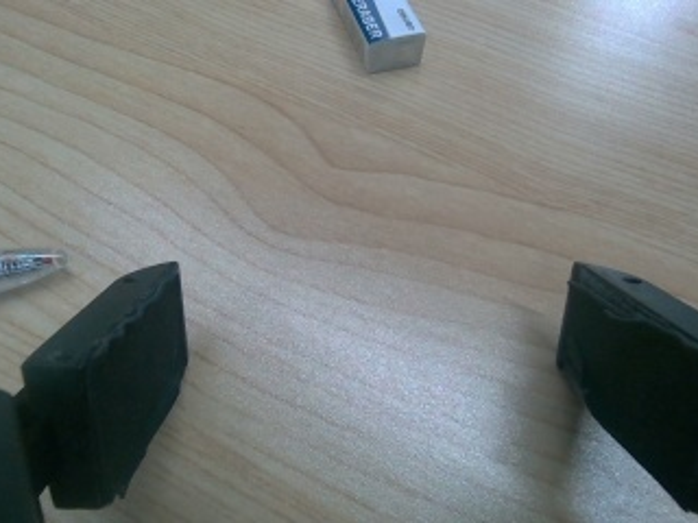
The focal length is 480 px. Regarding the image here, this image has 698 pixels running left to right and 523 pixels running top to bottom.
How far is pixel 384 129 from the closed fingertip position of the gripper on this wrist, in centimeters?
5.0

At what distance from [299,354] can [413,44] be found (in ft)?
0.319

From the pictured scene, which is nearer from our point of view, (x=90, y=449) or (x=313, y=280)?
(x=90, y=449)

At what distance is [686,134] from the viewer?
13.8cm

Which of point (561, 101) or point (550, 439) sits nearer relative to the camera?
point (550, 439)

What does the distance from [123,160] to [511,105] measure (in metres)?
0.112

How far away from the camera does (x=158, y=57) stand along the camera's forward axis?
0.148 meters

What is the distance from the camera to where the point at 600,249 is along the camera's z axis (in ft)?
0.388

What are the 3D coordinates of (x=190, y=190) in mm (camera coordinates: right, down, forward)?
(-42, -19, 123)

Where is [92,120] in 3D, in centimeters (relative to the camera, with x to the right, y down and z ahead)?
(-7.4, -4.1, 13.4)

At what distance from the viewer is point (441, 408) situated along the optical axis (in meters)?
0.099

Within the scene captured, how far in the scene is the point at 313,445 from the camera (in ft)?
0.311

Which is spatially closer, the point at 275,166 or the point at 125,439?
the point at 125,439

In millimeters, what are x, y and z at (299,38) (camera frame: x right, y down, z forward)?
(-16, -73, 153)

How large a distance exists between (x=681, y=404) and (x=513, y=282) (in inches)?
2.03

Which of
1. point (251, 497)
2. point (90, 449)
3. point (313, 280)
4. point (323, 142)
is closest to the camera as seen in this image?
point (90, 449)

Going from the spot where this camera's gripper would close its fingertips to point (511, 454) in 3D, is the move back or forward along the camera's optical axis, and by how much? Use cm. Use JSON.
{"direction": "back", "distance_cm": 1.7}

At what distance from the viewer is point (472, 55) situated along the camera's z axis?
0.151 m

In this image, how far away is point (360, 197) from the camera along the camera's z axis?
12.4cm

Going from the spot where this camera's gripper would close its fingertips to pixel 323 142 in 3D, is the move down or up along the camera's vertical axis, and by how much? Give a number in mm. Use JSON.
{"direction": "up", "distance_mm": 40}

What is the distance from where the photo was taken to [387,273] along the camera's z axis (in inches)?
4.46

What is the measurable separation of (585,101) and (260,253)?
106mm

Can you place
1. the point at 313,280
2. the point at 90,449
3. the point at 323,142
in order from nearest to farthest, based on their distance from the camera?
1. the point at 90,449
2. the point at 313,280
3. the point at 323,142

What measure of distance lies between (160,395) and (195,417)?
0.020 metres

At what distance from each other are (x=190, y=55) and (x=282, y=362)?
0.345 ft

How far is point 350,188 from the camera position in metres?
0.125

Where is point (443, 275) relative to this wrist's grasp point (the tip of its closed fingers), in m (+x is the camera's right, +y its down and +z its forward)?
(0.018, -0.003, 0.001)
